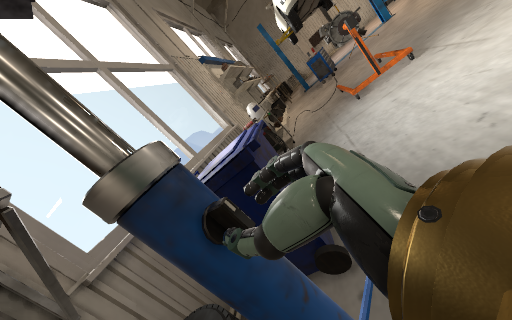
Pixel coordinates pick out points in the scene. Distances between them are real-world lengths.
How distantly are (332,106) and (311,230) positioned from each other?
12.454 ft

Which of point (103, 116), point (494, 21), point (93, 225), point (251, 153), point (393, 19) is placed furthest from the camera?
point (103, 116)

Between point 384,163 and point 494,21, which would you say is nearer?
point 384,163

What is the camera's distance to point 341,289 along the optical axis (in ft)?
3.273

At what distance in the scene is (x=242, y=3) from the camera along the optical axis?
9.533 m

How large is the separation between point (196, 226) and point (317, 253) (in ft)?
3.532

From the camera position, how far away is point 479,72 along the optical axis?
1.440 m

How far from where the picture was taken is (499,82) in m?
1.244

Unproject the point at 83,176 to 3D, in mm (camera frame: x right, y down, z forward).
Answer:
(-8574, 820, 9020)

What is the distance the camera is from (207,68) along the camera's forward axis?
395.1 centimetres

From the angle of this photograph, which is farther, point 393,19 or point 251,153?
point 393,19

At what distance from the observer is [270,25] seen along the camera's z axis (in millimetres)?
9738

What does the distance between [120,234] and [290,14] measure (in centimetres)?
591.5

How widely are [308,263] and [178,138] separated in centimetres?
178.4

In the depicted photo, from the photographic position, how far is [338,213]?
0.064m

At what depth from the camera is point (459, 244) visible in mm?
30

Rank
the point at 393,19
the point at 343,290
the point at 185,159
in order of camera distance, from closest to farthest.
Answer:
the point at 343,290 → the point at 185,159 → the point at 393,19

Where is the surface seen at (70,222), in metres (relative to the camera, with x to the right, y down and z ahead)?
(-7.879, 2.655, 7.707)

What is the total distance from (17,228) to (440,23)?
181.49 inches

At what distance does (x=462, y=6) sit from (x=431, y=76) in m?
1.875

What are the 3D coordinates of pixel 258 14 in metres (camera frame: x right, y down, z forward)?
(0.133, -7.719, 9.627)

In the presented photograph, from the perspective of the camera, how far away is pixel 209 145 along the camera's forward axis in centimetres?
247.0

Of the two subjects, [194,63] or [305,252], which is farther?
[194,63]
